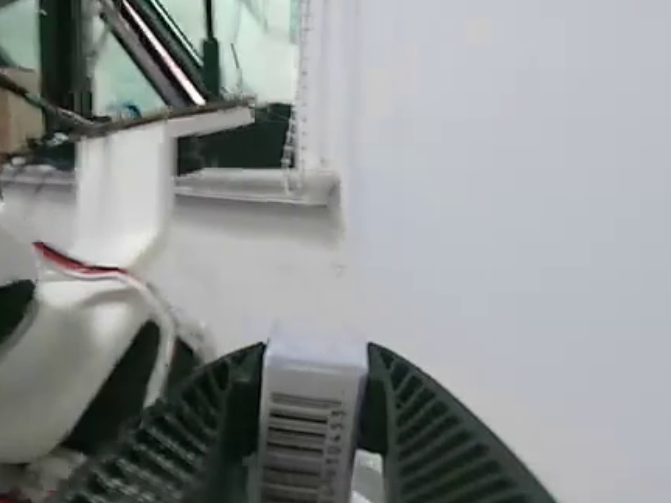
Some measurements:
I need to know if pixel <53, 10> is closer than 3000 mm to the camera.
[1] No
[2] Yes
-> 2
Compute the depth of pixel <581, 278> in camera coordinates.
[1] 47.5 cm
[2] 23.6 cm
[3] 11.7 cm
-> 1
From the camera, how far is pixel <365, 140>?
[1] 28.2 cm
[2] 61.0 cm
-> 2
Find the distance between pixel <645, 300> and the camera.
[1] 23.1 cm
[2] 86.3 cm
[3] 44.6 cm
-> 3
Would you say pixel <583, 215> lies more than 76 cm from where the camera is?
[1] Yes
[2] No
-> 2
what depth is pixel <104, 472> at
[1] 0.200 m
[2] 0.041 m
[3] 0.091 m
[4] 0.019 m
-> 3
